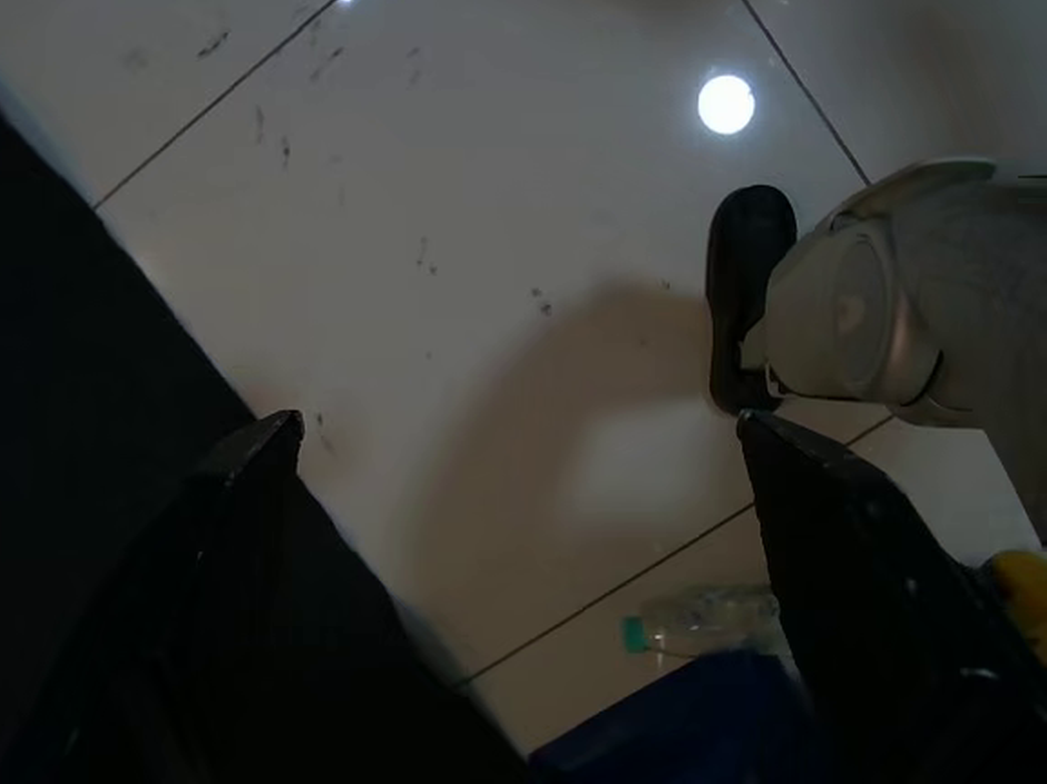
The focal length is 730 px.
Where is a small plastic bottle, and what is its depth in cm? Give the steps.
Position in the image: (703, 623)
Opposite edges: (706, 651), (708, 584)
Apparent size = sqrt((708 - 706)**2 + (651 - 584)**2) = 67 px
Real size ~ 5.3 cm
Distance = focal length * real size / apparent size = 730 * 5.3 / 67 = 57.7 cm
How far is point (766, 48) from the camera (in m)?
0.547
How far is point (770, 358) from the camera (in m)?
0.362
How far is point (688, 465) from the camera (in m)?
0.602
